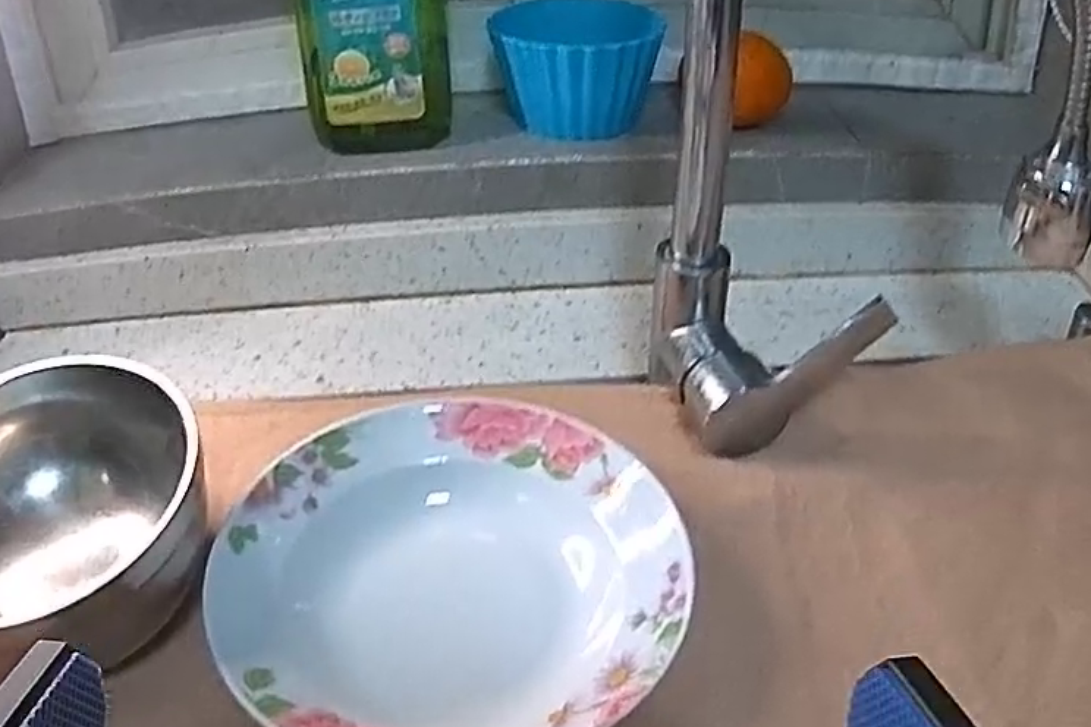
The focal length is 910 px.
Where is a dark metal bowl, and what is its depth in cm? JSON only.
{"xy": [46, 506], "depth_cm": 35.4}
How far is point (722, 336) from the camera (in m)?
0.40
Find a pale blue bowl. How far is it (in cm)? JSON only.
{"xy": [577, 56], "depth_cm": 49.4}
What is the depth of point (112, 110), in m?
0.61
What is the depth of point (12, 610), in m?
0.32
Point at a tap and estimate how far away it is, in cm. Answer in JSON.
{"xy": [739, 406], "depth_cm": 37.3}
